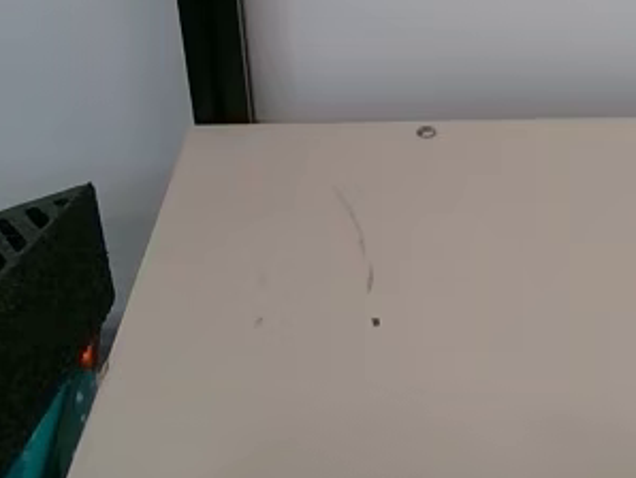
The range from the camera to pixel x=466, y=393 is 0.385 m.
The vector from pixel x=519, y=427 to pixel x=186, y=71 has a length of 0.387 m.
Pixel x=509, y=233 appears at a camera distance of 0.486 m.
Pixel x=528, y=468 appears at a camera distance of 0.349 m.
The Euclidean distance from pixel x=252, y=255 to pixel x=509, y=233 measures 0.150 m.
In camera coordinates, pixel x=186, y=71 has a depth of 0.634 m.
